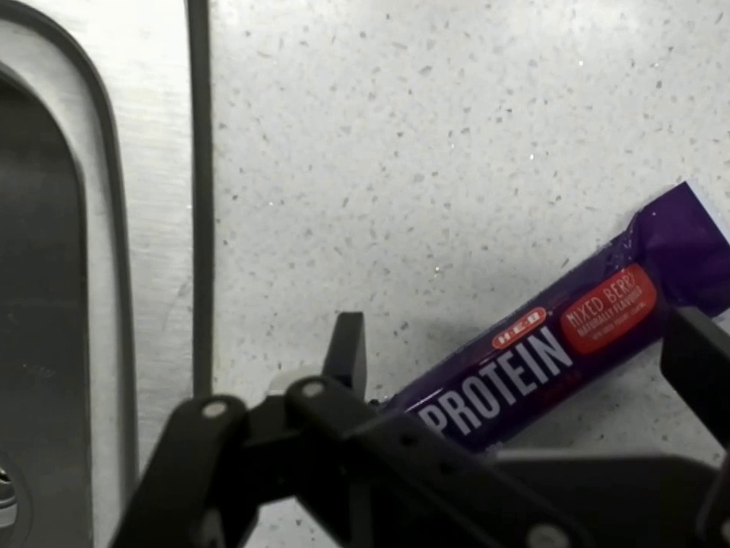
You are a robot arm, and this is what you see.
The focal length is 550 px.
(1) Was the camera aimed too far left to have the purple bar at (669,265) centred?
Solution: yes
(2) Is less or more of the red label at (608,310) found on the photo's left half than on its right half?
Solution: less
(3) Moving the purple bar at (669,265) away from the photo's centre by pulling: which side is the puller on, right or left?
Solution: right
